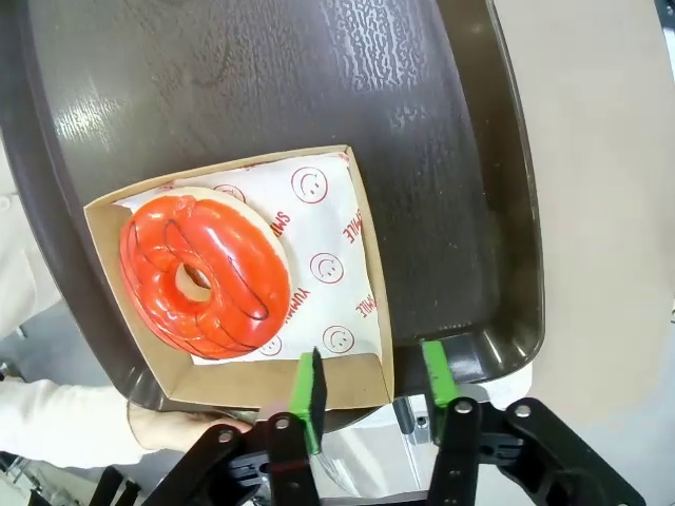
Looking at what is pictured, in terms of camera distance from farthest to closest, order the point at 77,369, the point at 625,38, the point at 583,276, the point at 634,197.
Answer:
the point at 77,369 → the point at 583,276 → the point at 634,197 → the point at 625,38

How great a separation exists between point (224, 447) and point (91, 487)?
4.74m

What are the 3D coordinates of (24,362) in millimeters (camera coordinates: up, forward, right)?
(-781, 2119, -2356)

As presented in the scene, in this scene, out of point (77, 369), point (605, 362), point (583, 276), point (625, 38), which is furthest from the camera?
point (77, 369)

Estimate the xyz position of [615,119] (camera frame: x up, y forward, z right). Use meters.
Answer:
(0.152, 0.320, 0.304)

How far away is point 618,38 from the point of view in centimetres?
28.0

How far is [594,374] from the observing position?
454mm

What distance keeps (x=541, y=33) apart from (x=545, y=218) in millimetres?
202

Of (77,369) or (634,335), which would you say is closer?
(634,335)

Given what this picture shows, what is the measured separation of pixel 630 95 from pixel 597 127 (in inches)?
2.42

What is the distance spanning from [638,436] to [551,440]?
0.72 metres

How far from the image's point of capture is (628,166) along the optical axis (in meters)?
0.34

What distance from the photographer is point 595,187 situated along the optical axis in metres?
0.35

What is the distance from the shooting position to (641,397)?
1.516 feet

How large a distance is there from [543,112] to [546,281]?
7.79 inches

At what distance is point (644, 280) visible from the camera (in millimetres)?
385

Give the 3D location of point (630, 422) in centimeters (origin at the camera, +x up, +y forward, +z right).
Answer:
(-28.8, 48.7, 51.7)

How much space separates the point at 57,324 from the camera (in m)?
1.84

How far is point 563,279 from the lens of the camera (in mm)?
405

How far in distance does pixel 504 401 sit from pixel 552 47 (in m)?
0.44

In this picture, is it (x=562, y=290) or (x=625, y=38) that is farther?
(x=562, y=290)

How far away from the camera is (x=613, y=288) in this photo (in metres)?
0.40

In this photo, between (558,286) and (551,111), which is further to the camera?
(558,286)
